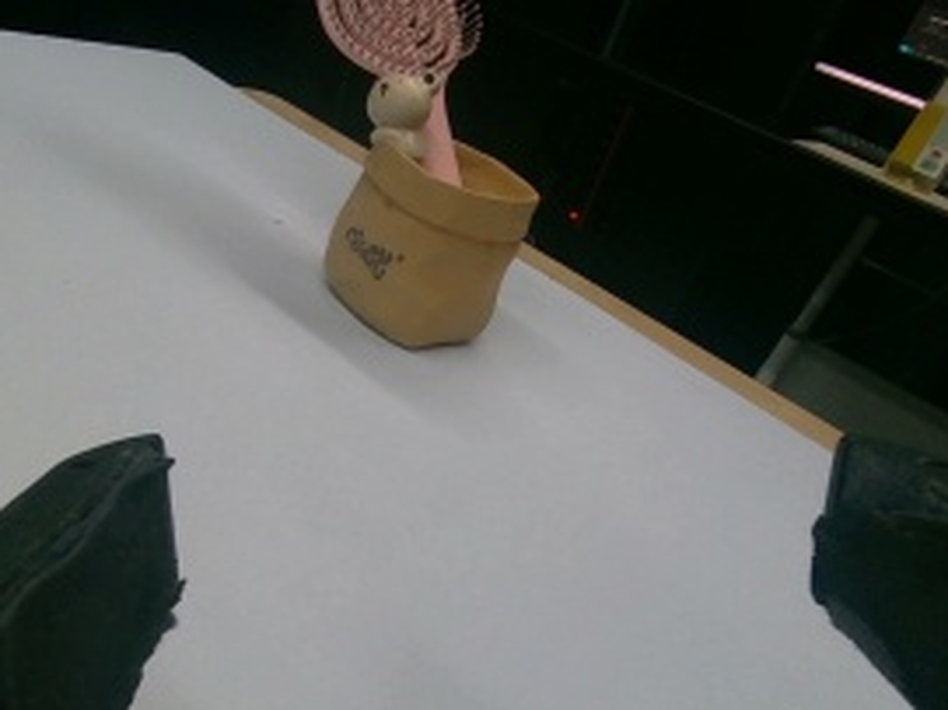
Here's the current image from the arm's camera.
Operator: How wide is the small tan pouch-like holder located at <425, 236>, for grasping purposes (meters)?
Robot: I'd put it at 0.075m.
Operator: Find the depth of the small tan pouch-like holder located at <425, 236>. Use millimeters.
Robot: Roughly 315mm from the viewpoint.
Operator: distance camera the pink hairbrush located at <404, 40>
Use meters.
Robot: 0.334m from the camera.
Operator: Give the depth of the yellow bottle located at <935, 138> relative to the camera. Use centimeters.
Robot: That's 111.1cm.
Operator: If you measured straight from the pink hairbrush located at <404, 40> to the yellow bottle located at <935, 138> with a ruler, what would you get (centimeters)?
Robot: It's about 111.0cm.
